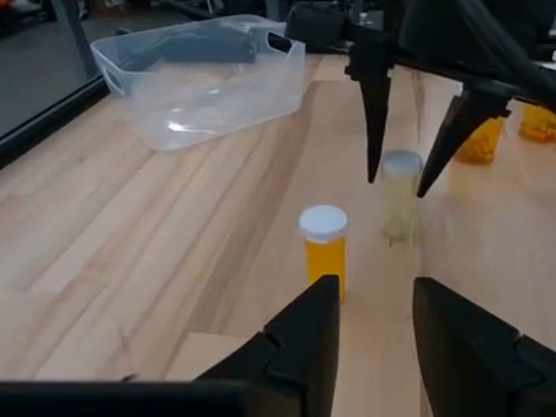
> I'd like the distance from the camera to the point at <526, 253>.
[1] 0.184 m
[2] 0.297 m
2
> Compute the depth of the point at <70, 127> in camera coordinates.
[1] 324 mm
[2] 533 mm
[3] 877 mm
2
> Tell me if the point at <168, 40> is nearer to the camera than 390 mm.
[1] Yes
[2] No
2
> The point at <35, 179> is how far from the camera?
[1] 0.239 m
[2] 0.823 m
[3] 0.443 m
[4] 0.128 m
3
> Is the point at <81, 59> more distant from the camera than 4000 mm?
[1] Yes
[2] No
2
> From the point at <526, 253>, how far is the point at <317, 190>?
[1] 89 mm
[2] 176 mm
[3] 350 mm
2
